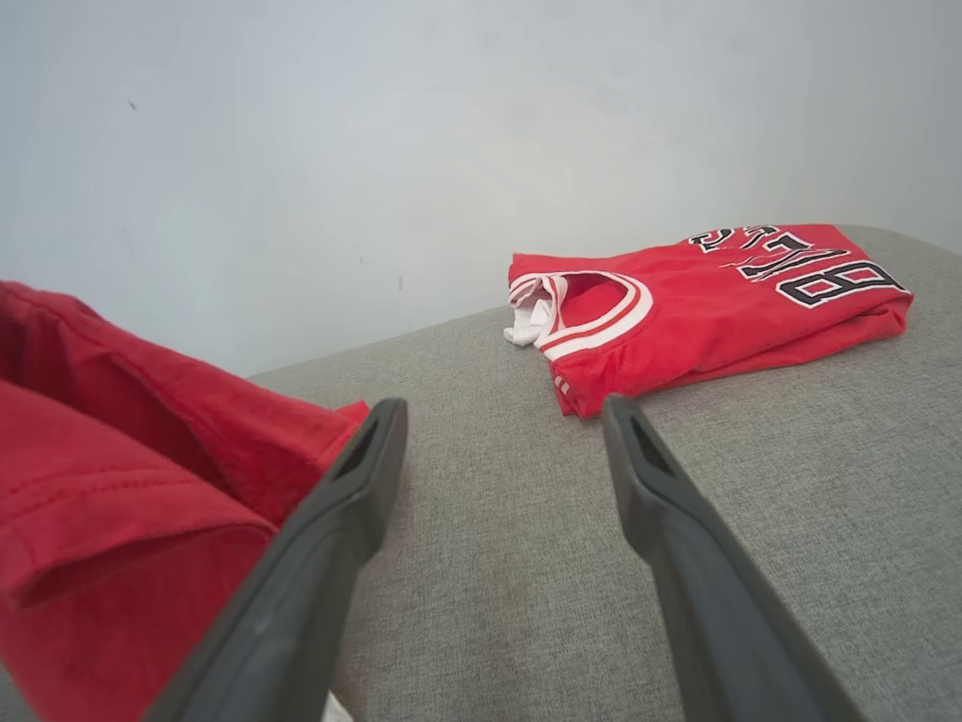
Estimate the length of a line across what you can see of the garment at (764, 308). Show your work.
Real span: about 22.2 cm
Edges: (511, 341), (907, 291)
Span in pixels = sqrt((907 - 511)^2 + (341 - 291)^2) = 399 px
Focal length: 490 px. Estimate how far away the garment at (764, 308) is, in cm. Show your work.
Distance = focal length * real span / span in pixels = 490 * 22.2 / 399 = 27.3 cm
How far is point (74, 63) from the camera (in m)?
0.421
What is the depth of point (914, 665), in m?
0.135
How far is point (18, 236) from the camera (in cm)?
48.3
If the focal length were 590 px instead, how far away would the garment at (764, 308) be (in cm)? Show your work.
Distance = focal length * real span / span in pixels = 590 * 22.2 / 399 = 32.8 cm
